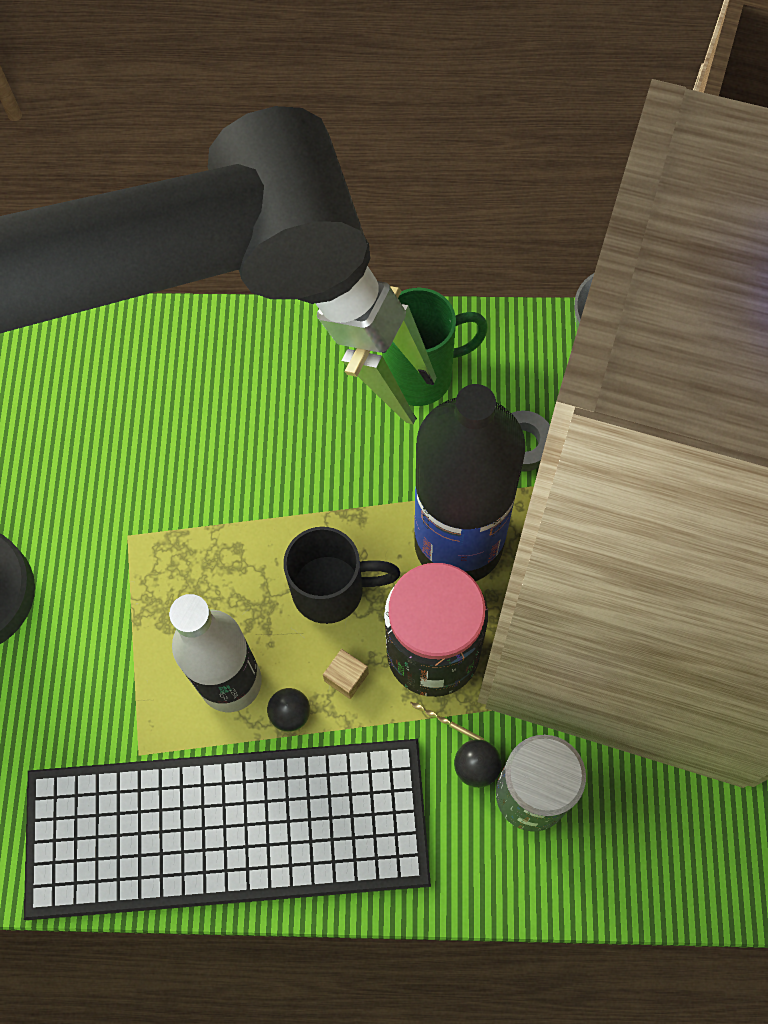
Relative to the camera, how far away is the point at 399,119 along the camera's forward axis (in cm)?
242.7

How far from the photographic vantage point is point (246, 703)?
112.4 centimetres

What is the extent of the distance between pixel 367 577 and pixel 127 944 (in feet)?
3.349

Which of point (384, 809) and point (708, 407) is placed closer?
point (708, 407)

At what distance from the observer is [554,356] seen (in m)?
1.261

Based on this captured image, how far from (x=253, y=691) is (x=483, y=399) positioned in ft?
1.257

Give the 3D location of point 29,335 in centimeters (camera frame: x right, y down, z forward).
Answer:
(-37.5, -18.7, 128.0)

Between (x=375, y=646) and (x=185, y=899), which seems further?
(x=375, y=646)

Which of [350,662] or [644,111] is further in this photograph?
[350,662]

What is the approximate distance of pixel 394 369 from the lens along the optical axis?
3.893 ft

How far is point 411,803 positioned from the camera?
108.4cm

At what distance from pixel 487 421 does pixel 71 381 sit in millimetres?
543

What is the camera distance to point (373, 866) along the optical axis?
1.065 metres

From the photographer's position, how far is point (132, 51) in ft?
8.200

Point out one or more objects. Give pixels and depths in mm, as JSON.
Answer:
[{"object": "mug", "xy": [432, 332], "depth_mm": 1230}, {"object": "block", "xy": [345, 673], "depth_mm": 1114}]

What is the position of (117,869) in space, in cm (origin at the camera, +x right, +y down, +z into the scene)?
(-23.6, 31.7, 107.1)

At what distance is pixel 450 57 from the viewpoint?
2480mm

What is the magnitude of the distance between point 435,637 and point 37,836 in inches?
15.96
